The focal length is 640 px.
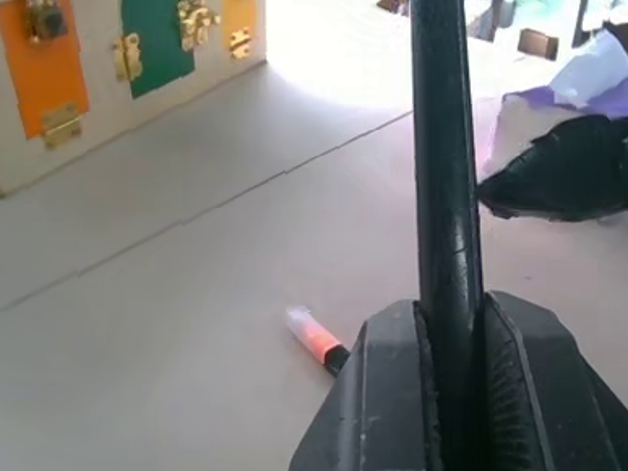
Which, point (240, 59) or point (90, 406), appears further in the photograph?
point (240, 59)

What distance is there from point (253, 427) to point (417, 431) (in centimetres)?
17.4

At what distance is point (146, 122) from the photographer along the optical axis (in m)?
0.437

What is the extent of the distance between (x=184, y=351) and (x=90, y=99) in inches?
7.57

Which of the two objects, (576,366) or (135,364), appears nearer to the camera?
(576,366)

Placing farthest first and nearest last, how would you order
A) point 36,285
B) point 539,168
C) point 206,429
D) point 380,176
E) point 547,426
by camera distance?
point 380,176 > point 36,285 > point 206,429 > point 539,168 > point 547,426

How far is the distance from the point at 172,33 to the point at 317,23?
0.264 metres

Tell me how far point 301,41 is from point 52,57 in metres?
0.302

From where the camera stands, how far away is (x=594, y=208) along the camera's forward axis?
0.177m

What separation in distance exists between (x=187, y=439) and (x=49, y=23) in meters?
0.237

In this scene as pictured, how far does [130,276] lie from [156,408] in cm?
8.3

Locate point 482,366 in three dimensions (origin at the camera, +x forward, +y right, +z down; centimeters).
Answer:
(8.6, 2.3, 1.8)

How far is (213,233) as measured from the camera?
13.17 inches

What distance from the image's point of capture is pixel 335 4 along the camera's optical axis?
0.742 m

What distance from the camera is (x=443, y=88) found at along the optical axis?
0.333ft

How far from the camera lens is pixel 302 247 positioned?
32.8cm

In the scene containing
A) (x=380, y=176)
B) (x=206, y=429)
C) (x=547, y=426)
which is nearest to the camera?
(x=547, y=426)

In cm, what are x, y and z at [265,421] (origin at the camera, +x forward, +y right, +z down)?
(23.0, -1.7, 6.7)

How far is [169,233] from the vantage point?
1.090ft

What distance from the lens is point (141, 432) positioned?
0.223 m

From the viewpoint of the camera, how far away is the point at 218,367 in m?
0.252

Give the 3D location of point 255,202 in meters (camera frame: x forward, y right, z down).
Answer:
(0.364, -0.031, -0.018)

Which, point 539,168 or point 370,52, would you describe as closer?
point 539,168
